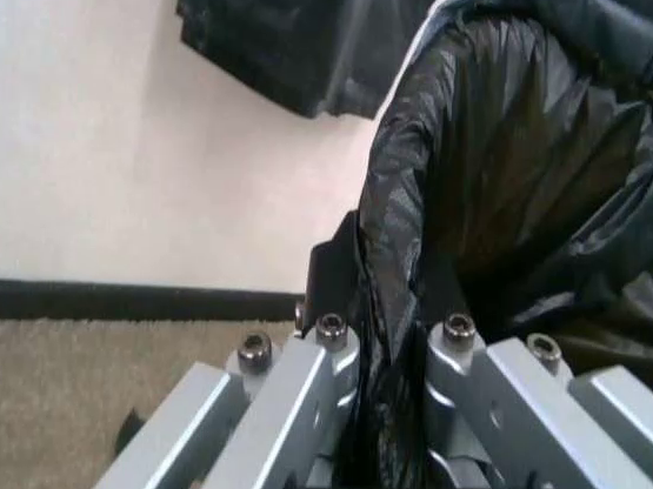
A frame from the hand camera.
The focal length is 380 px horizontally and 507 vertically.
Operator: What's the range from the camera to the surface at [6, 406]?
Robot: It's roughly 42.3 cm from the lens.
Operator: What margin of depth does the surface at [0, 259] have over the surface at [208, 7]?
Robot: Roughly 13.8 cm.
Operator: Please report the distance between the lens and the surface at [81, 205].
Robot: Estimated at 43.1 cm.
Operator: How far is it from the surface at [6, 406] over to the surface at [158, 352]?
Robot: 16.8 cm or so.
